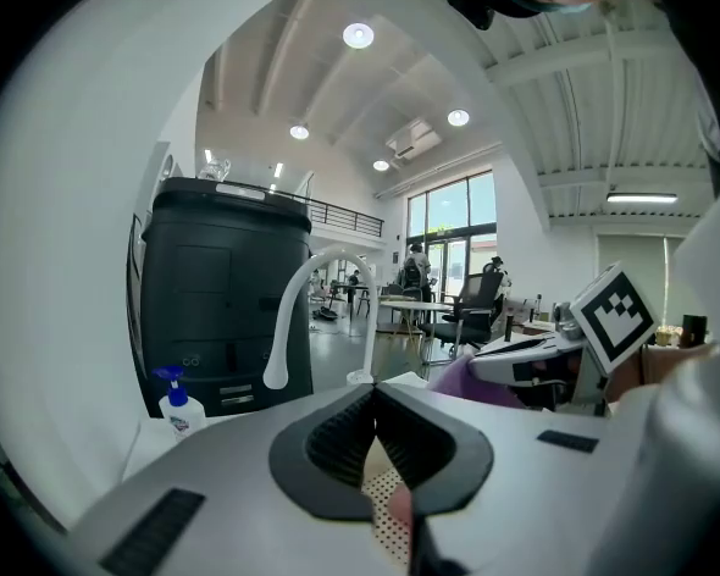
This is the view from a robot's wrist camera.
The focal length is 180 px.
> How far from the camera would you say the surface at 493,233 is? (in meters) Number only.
4.024
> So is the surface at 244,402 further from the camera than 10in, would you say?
Yes.
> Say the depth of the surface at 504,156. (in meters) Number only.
3.241
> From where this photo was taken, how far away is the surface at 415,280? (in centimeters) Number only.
243.5
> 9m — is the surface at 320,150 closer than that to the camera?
Yes.
